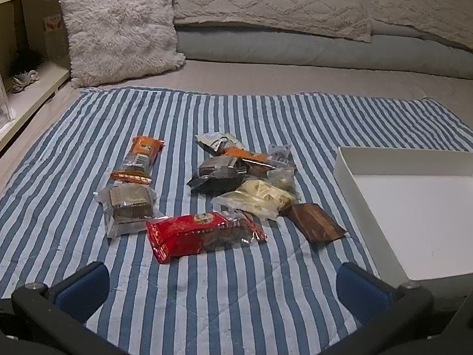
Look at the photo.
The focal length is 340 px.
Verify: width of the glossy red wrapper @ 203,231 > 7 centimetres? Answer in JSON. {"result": false}
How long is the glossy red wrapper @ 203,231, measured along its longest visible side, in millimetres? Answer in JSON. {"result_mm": 132}
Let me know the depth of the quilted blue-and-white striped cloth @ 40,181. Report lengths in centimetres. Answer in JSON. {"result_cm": 47.3}
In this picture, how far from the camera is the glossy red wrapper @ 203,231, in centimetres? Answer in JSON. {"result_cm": 40.1}
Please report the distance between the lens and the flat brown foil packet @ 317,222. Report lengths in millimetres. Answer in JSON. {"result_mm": 437}
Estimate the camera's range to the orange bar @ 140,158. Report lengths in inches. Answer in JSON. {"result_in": 20.8}
